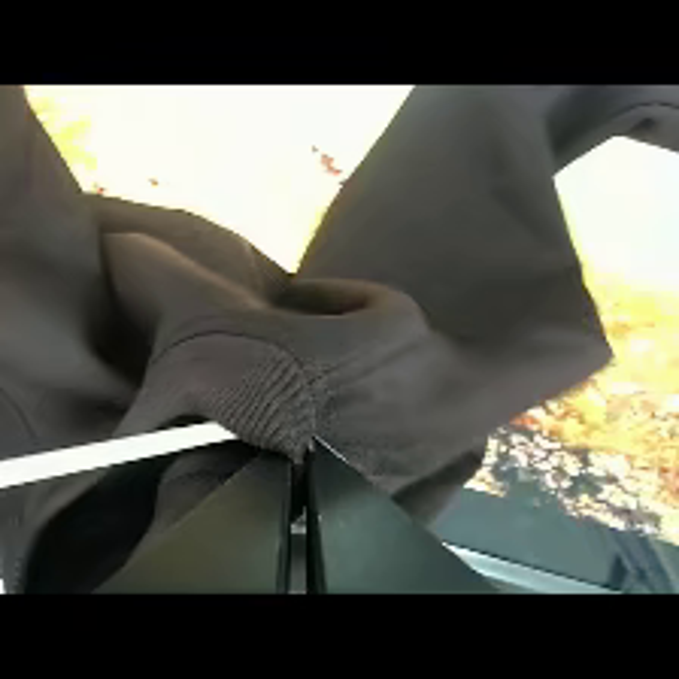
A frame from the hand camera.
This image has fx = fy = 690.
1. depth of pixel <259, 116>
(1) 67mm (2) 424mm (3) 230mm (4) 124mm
2
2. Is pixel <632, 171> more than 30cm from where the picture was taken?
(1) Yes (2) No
1
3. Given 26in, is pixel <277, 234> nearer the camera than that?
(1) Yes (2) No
1
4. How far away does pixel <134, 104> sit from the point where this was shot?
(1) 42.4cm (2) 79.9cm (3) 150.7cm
1
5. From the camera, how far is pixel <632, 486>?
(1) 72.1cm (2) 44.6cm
2
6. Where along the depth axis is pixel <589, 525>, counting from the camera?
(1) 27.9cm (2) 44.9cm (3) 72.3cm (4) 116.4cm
2
